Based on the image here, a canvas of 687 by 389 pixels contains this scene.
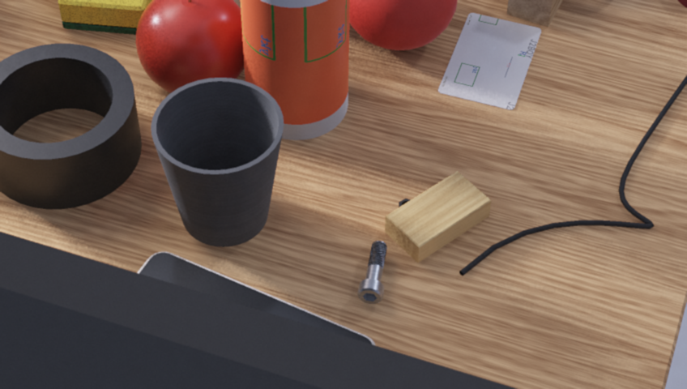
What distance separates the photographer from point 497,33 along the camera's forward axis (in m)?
1.011

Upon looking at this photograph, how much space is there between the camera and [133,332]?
433mm

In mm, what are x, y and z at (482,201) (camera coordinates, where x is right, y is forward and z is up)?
(87, 888, -4)

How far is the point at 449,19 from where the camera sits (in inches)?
38.29

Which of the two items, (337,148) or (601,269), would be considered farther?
(337,148)

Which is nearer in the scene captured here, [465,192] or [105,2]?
[465,192]

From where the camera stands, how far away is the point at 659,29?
1017 millimetres

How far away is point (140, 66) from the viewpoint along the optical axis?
987 millimetres

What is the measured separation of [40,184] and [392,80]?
0.255 m

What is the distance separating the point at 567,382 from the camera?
0.821 metres

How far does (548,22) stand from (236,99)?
10.44 inches

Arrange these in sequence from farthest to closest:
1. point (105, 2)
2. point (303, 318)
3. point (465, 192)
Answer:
point (105, 2) > point (465, 192) > point (303, 318)

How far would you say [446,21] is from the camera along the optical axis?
0.971m

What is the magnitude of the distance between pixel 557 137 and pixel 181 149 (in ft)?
0.836

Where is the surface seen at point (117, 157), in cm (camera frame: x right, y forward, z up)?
(-14.4, 89.5, 2.3)

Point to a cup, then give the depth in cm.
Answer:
(219, 142), 89.3 cm

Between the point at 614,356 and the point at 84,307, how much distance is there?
0.467 metres

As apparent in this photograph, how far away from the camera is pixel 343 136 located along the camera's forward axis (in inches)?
37.22
